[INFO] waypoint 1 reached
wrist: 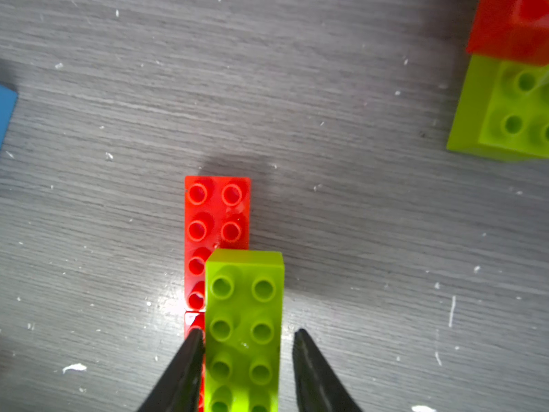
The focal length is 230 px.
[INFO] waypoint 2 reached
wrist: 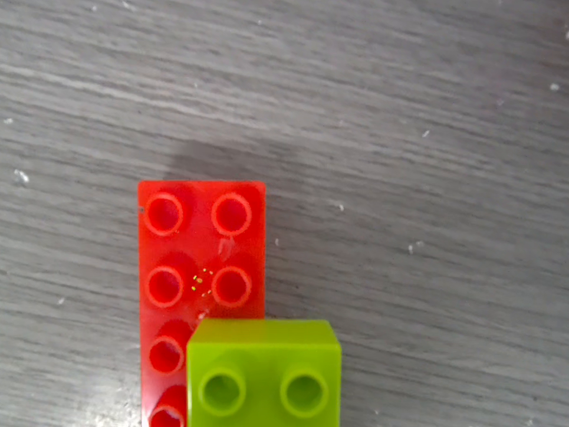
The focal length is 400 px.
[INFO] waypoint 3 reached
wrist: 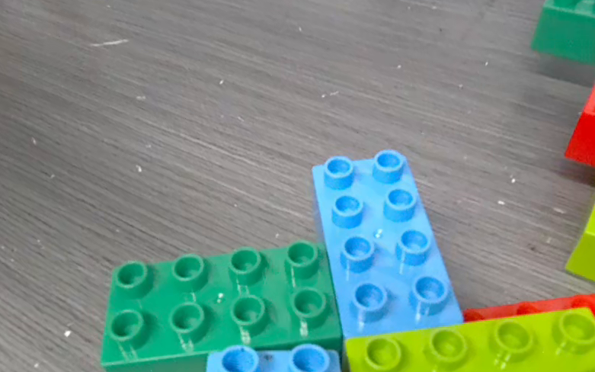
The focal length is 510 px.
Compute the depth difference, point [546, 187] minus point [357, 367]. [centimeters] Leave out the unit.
10.5
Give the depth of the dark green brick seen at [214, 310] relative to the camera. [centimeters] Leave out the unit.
13.1
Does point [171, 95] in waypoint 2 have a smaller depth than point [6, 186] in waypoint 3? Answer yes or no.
Yes.
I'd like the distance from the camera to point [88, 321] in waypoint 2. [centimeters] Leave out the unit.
11.3
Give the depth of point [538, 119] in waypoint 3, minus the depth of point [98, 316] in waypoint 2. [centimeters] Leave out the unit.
13.4
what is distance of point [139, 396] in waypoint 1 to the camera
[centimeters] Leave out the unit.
13.5
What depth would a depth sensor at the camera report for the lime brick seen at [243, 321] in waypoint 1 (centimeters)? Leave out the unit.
7.9
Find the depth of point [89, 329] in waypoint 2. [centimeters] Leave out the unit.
11.3
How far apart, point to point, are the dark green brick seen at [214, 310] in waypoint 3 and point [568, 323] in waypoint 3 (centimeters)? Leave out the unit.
8.6
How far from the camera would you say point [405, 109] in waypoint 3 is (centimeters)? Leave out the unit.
25.8
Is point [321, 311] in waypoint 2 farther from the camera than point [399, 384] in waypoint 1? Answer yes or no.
No.
